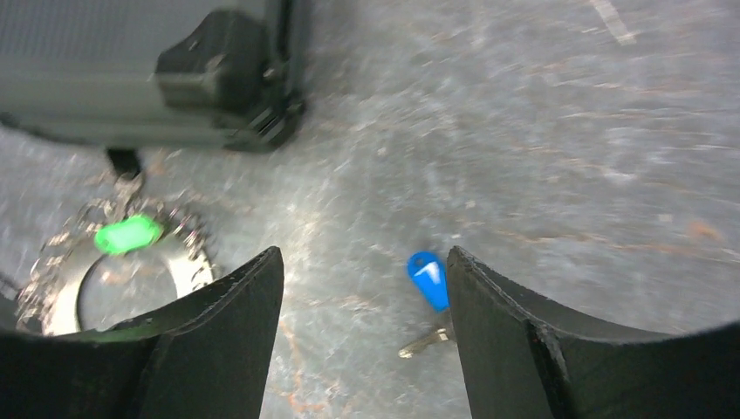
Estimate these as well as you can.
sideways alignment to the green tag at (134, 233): Left 0.17 m.
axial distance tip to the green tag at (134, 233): 0.08 m.
